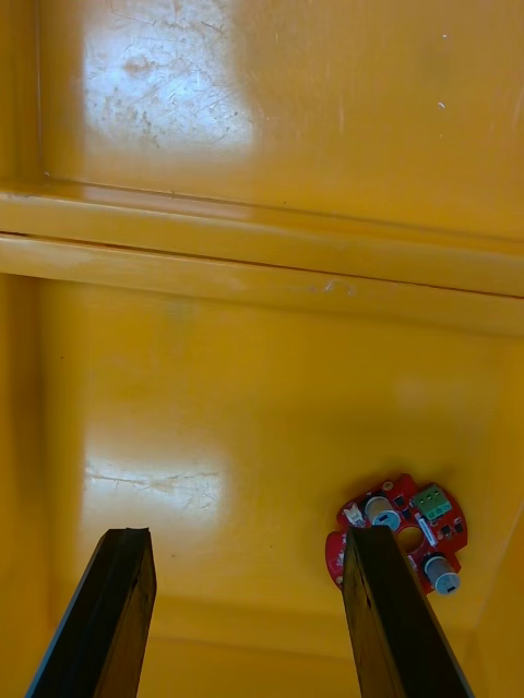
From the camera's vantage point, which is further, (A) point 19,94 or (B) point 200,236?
(A) point 19,94

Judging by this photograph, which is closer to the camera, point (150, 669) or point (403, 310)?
point (403, 310)

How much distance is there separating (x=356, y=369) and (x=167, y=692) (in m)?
0.252

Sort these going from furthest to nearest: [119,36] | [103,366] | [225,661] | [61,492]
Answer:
1. [225,661]
2. [61,492]
3. [103,366]
4. [119,36]

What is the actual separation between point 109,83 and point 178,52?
0.119ft

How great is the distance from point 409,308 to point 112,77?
0.574 feet

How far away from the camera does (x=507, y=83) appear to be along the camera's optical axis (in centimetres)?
19.7

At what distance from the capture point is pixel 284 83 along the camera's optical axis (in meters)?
0.201

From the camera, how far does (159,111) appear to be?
0.680 feet

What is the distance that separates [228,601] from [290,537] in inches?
2.80

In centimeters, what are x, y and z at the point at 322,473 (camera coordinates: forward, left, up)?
(26.3, -4.4, -8.3)

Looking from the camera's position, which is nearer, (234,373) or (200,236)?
(200,236)

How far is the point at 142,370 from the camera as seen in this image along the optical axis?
0.247 meters

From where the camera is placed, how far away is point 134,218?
15.9 centimetres

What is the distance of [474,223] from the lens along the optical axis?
0.216 metres

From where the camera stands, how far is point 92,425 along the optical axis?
0.260 meters

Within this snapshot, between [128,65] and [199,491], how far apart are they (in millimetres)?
238

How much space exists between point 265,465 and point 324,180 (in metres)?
0.166

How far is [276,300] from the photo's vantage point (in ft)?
0.546

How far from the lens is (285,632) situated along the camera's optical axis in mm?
303

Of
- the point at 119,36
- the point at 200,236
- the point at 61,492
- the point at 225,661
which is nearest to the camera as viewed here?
the point at 200,236

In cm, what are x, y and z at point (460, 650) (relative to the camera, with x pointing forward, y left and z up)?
(30.2, -14.9, -22.3)

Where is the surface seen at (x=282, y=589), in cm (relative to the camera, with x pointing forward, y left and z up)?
(29.1, -2.1, -17.2)
